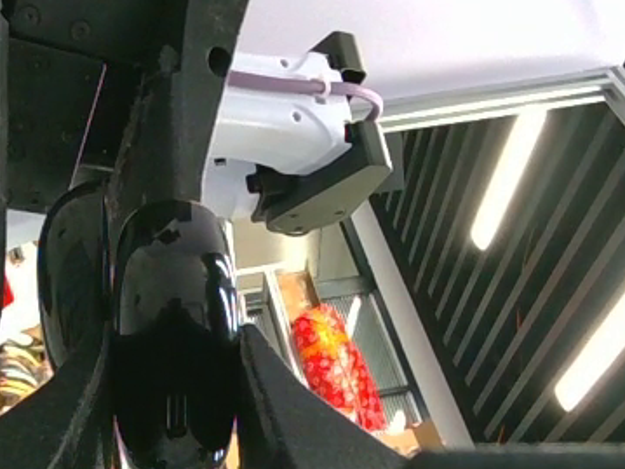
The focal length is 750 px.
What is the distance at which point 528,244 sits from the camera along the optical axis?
3.69 metres

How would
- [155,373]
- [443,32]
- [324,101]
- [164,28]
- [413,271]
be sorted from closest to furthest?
1. [155,373]
2. [164,28]
3. [324,101]
4. [443,32]
5. [413,271]

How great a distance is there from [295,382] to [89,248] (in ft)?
0.18

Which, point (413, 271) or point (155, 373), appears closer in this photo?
point (155, 373)

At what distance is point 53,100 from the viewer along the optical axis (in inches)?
8.06

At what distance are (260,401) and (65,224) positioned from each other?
7.0 cm

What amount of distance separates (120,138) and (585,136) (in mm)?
3216

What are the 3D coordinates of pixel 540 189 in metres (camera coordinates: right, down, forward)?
(0.991, -0.201, 3.526)

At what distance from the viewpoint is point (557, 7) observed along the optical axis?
3.092 ft

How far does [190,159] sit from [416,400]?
4319 mm

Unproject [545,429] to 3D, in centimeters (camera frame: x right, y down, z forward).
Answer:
(111.9, 95.6, 388.4)

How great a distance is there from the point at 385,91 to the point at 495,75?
14.6 centimetres

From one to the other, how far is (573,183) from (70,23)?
3.34 metres

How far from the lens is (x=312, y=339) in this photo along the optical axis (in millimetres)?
4383

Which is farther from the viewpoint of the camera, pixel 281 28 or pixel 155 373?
pixel 281 28

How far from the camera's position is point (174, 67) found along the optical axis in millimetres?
192

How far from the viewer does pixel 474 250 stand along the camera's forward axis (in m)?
4.11

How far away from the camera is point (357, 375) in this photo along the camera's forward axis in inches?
171.59

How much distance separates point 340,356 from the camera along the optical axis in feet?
14.32

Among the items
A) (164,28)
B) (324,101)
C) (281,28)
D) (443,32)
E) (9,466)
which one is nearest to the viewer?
(9,466)

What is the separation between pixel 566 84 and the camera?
105.0 centimetres

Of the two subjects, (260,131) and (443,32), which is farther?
(443,32)

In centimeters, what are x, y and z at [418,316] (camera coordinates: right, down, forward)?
(60.3, 48.3, 458.1)
